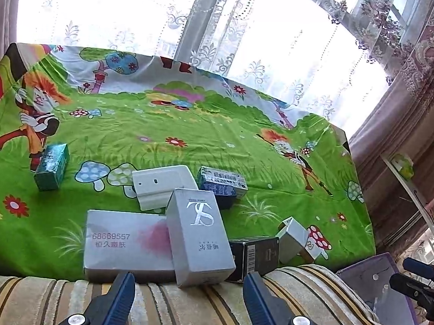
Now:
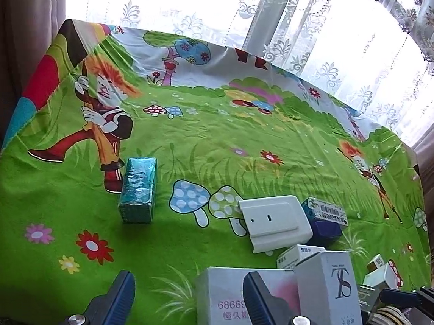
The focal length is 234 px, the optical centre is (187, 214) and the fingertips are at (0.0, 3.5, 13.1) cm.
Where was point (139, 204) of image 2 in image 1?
[46, 172]
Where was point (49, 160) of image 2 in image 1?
out of view
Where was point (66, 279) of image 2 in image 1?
out of view
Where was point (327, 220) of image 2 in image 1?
[219, 184]
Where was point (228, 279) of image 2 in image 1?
[103, 218]
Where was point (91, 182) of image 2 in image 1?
[20, 164]
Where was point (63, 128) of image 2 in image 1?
[4, 127]
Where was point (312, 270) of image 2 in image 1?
[173, 208]
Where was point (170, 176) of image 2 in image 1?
[80, 159]
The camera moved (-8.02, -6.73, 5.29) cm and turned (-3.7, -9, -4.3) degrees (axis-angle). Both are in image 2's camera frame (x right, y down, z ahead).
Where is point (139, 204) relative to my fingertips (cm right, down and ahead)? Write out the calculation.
Same point in image 1: (46, 172)
Lens distortion: too large to triangulate
Depth by eye ≈ 20.4 cm
Right of the camera = (x - centre x) * depth / focal length = (139 - 187) * 20.4 / 234 = -4.2 cm
Down from the camera = (y - centre y) * depth / focal length = (204 - 214) * 20.4 / 234 = -0.9 cm
From the fingertips = (right, down, depth) - fingertips = (-4.2, -0.9, 20.4) - (0.0, 3.5, 13.1) = (-4.2, -4.4, 7.3) cm
If I closed now, would that point be between the fingertips? no
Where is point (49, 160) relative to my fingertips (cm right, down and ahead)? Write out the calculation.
Same point in image 1: out of view, so can't triangulate
Depth by eye ≈ 20.2 cm
Right of the camera ≈ -13.9 cm
Down from the camera ≈ -5.4 cm
From the fingertips = (right, down, depth) - fingertips = (-13.9, -5.4, 20.2) - (0.0, 3.5, 13.1) = (-13.9, -8.9, 7.1) cm
If I closed now, would that point be between the fingertips? no
